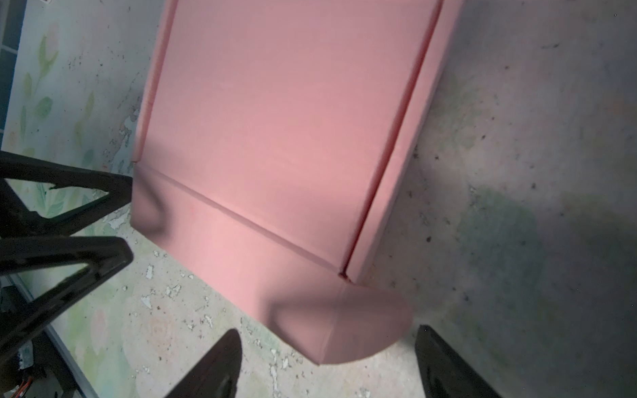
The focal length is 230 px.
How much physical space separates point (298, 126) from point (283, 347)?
12.6 cm

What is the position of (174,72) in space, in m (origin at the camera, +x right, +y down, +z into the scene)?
(-0.081, -0.067, 0.135)

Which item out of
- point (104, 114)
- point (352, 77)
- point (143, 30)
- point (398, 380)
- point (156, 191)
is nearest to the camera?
point (352, 77)

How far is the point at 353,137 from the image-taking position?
0.289ft

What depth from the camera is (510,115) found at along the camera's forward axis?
0.102 meters

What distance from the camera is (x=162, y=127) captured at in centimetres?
13.7

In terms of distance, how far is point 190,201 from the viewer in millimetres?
124

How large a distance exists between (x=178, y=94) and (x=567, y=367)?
0.221m

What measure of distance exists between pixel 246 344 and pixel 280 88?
0.500 ft

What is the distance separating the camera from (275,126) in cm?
10.4

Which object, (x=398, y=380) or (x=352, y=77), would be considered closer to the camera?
(x=352, y=77)

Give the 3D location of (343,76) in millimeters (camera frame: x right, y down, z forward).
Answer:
(10, -45, 91)

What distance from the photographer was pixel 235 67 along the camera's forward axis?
11.6cm

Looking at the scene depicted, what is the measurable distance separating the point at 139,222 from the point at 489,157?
0.195 meters

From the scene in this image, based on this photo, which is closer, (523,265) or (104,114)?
(523,265)

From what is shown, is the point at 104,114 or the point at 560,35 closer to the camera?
the point at 560,35

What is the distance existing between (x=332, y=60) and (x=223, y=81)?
0.193 ft

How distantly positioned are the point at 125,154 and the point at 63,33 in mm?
199

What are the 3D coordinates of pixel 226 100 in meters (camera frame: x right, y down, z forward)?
(-0.045, -0.045, 0.117)

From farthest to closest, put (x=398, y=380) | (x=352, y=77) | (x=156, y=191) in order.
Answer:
(x=156, y=191) > (x=398, y=380) > (x=352, y=77)

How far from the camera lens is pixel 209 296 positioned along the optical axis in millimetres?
174

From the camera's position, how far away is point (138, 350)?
208 millimetres

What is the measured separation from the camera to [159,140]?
0.451 feet
